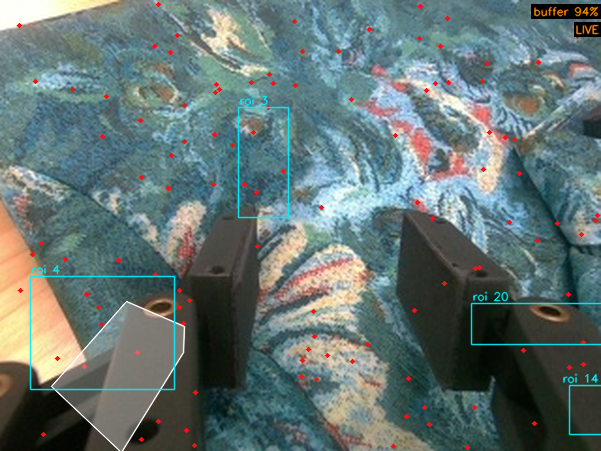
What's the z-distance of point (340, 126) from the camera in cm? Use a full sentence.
The estimated depth of point (340, 126) from the camera is 14.2 cm.
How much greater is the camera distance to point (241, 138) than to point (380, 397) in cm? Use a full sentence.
Behind point (380, 397), at a greater camera distance, sits point (241, 138), by 3.2 cm.
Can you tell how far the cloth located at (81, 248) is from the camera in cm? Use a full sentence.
The depth of the cloth located at (81, 248) is 8.8 cm.
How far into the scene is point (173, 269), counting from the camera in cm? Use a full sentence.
Seen from the camera, point (173, 269) lies at a depth of 9.1 cm.
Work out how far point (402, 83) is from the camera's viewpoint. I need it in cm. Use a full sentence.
From the lens, point (402, 83) is about 16.6 cm away.
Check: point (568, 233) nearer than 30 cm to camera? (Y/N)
Y
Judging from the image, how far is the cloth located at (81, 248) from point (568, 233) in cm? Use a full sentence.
The distance from the cloth located at (81, 248) to point (568, 233) is 14.3 cm.
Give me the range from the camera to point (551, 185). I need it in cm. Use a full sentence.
The distance from the camera to point (551, 185) is 14.1 cm.
